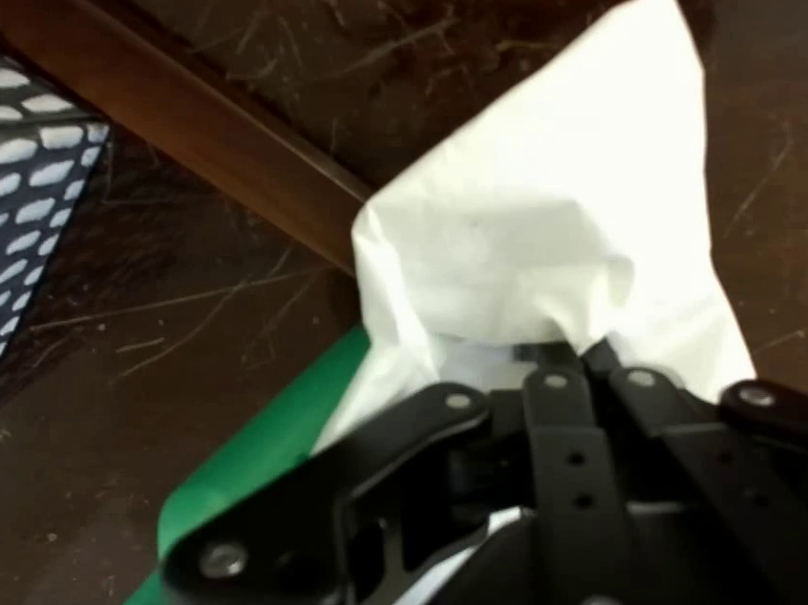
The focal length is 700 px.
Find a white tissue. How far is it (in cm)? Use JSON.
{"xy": [531, 239], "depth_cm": 13.8}
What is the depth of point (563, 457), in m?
0.098
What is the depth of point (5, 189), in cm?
14.2
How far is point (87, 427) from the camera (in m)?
0.201
